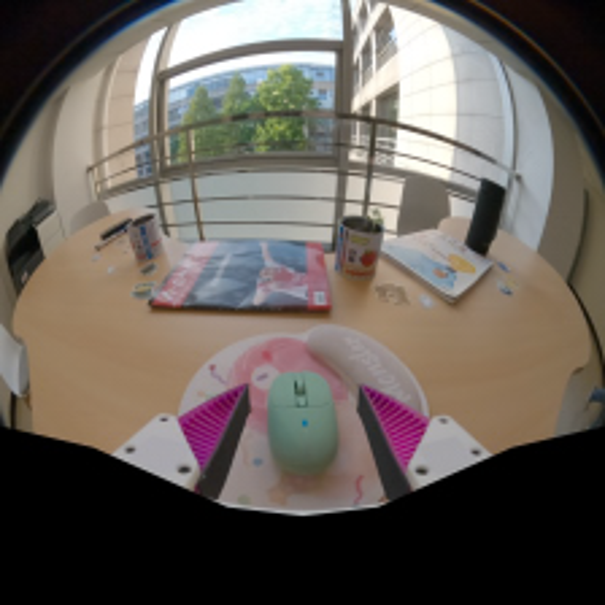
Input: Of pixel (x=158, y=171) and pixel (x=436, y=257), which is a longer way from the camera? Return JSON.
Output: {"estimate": "pixel (x=158, y=171)"}
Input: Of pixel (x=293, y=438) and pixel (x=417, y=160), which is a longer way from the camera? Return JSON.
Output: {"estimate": "pixel (x=417, y=160)"}
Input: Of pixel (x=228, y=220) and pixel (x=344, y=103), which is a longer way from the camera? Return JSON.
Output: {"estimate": "pixel (x=228, y=220)"}
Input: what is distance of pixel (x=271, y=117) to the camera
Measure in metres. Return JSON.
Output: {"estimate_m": 1.23}
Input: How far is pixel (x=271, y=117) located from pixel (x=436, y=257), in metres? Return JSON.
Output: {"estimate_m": 1.49}
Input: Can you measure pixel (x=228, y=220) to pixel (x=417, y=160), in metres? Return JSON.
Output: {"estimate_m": 1.55}
